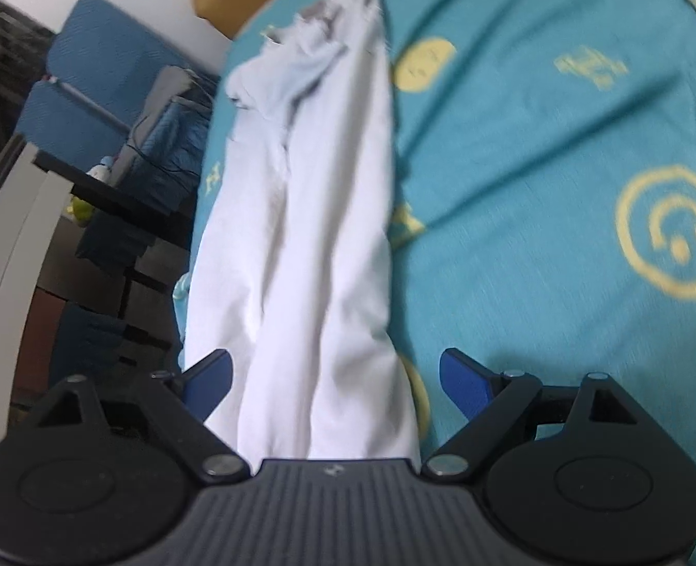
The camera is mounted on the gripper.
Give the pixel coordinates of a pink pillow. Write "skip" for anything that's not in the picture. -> skip
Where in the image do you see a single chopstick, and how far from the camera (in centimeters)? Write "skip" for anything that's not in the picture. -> skip
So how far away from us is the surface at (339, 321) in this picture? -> 21.8 centimetres
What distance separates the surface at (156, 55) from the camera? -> 104.7 centimetres
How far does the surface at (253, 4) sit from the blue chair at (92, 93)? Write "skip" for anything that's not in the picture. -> 73.5 centimetres
